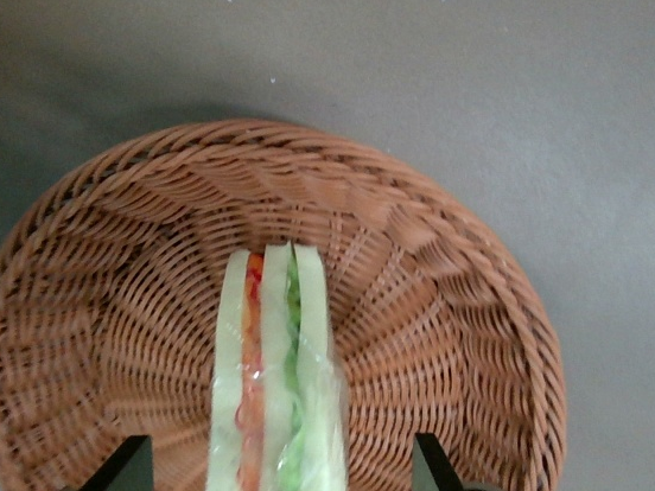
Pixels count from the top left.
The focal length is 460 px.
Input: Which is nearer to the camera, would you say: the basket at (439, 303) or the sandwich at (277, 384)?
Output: The sandwich.
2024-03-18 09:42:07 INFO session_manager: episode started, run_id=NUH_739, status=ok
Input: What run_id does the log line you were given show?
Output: NUH_739
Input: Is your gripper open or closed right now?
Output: Open
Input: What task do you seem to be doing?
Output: I seem to be picking up a wrapped sandwich from a wicker basket or placing it there.
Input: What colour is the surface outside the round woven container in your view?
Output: Grey
